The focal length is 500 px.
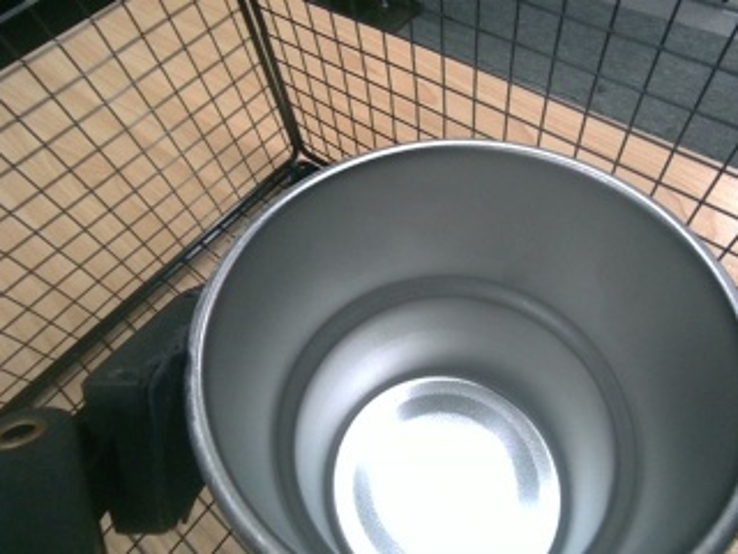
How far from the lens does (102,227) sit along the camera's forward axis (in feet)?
0.93

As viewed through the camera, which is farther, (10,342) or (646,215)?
(10,342)

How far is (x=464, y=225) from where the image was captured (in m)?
0.09

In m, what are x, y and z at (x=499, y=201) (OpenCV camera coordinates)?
(0.023, -0.013, 0.087)

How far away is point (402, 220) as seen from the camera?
9.1 centimetres

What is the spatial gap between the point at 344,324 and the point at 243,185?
0.20 meters

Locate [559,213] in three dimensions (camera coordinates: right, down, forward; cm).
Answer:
(3.2, -1.1, 8.3)

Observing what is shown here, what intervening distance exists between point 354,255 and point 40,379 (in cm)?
21.3

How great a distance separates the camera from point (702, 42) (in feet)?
3.67

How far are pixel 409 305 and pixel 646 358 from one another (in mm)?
45

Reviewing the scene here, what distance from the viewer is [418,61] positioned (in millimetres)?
321

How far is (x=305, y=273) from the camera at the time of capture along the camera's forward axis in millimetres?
87

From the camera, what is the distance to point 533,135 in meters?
0.28

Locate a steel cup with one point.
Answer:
(476, 370)

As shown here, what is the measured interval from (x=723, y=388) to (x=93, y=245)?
0.957ft

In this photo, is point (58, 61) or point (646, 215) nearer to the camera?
point (646, 215)

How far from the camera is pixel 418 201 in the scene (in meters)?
0.09

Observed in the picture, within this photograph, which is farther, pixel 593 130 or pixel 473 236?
pixel 593 130
